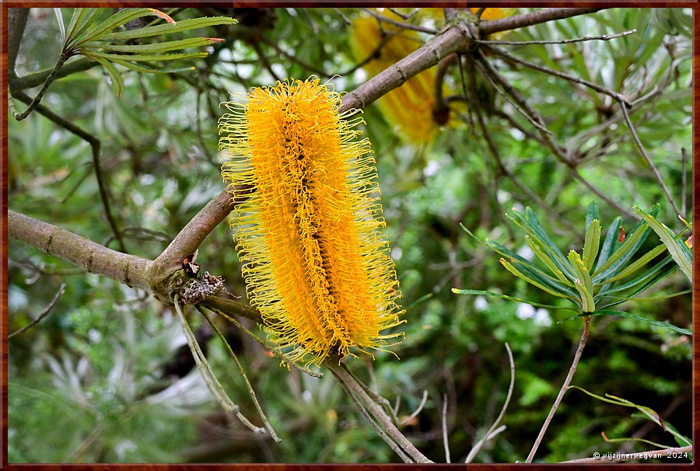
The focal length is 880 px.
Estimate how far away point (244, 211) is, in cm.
43.0
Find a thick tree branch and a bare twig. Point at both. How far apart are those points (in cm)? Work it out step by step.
Thick tree branch: at (359, 102), depth ≈ 45.6 cm
Bare twig: at (95, 160), depth ≈ 59.0 cm
Gap across the image ≈ 17.8 cm
Depth gap = 59.0 - 45.6 = 13.4 cm
Distance = √(gap across the image² + depth gap²) = √(17.8² + 13.4²) = 22.3 cm
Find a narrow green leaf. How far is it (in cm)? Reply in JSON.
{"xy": [172, 27], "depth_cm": 45.0}
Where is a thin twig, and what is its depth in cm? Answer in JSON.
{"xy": [545, 132], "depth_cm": 53.2}
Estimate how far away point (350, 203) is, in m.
0.43
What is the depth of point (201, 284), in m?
0.42
